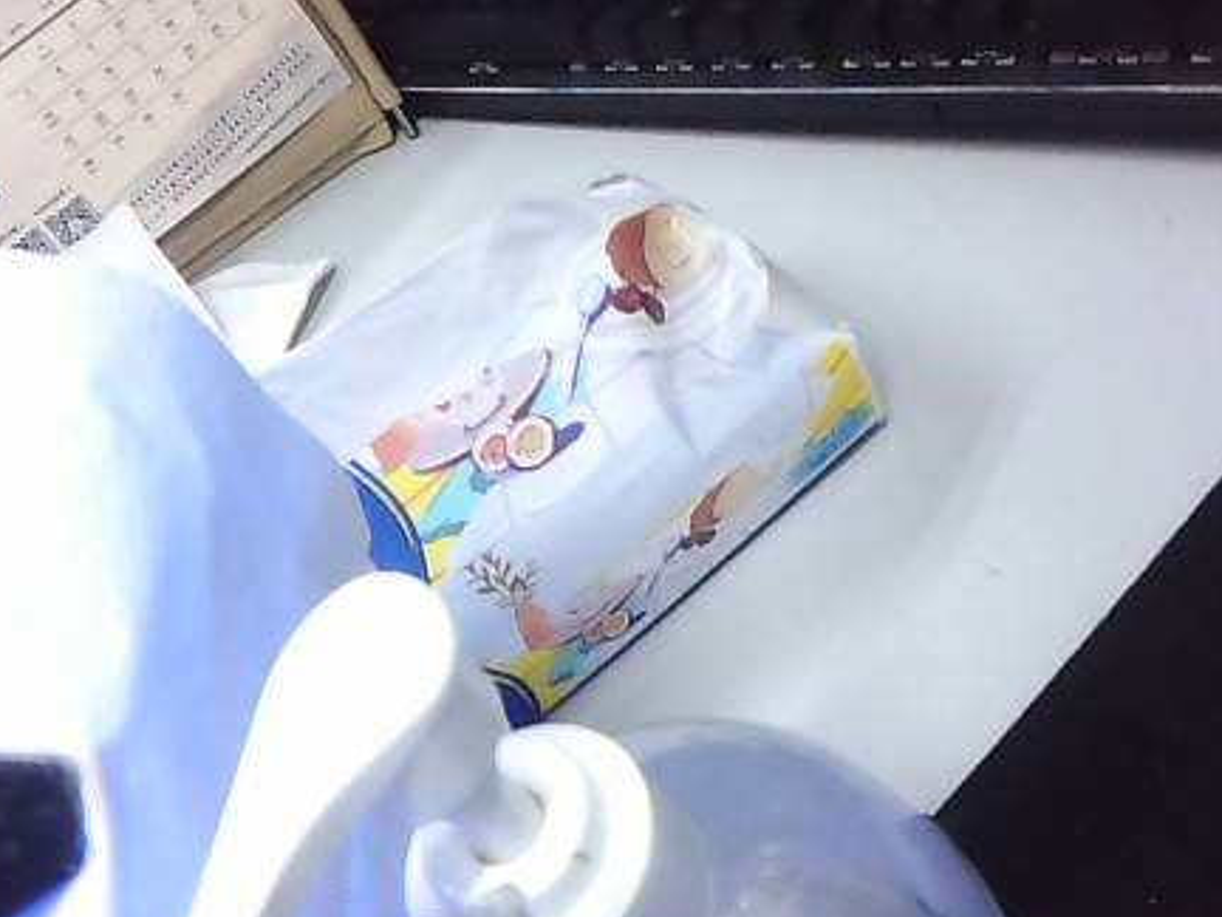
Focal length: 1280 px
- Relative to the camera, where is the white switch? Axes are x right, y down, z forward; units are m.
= -0.019, 0.030, 0.103
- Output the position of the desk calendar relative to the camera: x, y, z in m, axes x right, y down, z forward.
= -0.186, -0.147, 0.487
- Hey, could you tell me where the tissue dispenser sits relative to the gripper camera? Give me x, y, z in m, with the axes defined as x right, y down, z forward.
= 0.003, -0.002, 0.282
